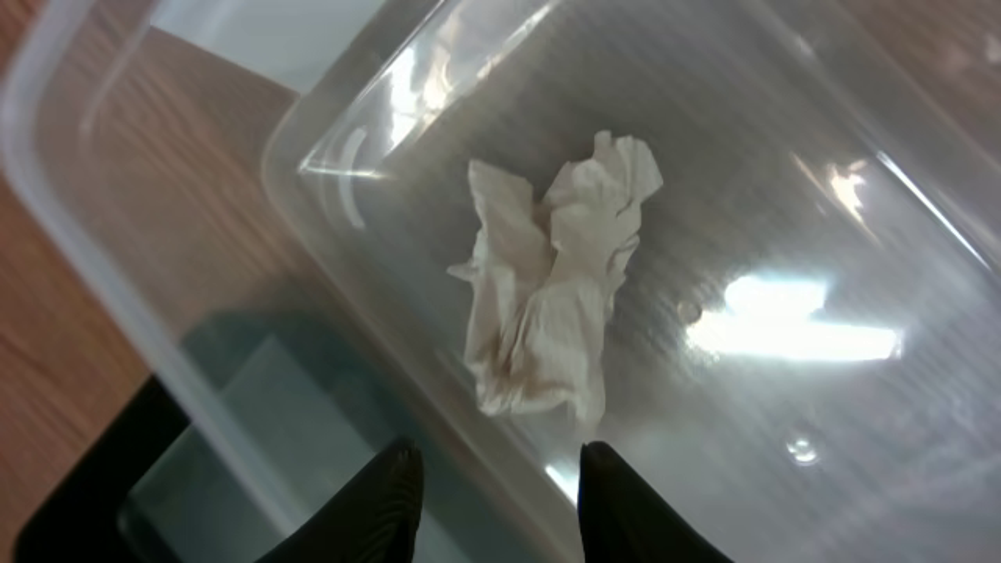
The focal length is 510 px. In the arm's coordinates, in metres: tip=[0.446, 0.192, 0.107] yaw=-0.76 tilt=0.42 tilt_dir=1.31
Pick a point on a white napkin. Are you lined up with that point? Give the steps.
White napkin: at (537, 369)
Going straight down, the gripper lands at: (532, 395)
Error right in the image ≈ 0.000 m
Error up in the image ≈ 0.007 m
Image right, in the arm's axes = (cos(yaw), sin(yaw)) = (cos(-0.76), sin(-0.76)) = (0.725, -0.689)
Image up, in the arm's axes = (-sin(yaw), cos(yaw)) = (0.689, 0.725)
Move = error right × image right + error up × image up = 0.000 × (0.725, -0.689) + 0.007 × (0.689, 0.725) = (0.005, 0.005) m
Target = tip + move = (0.446, 0.192) + (0.005, 0.005) = (0.451, 0.197) m
Distance to move = √(0.005² + 0.005²) = 0.007 m
Lined up (within 0.02 m)? 0.007 < 0.02, so yes
